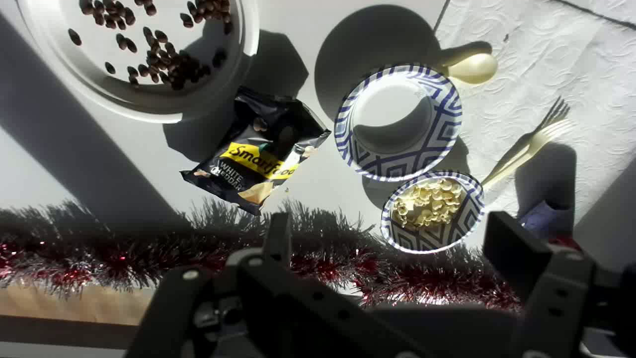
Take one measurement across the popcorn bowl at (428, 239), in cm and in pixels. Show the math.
Actual size: about 14.1 cm
Edges: (381, 217), (484, 209)
Size in pixels = sqrt((484 - 381)^2 + (217 - 209)^2) = 103 px
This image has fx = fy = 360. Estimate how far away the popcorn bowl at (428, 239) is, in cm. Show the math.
Distance = focal length * actual size / size in pixels = 360 * 14.1 / 103 = 49.3 cm
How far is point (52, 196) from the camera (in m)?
0.511
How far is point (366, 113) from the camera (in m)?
0.450
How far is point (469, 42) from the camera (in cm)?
41.1
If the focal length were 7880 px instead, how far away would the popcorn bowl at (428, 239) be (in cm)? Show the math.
Distance = focal length * actual size / size in pixels = 7880 * 14.1 / 103 = 1078.7 cm
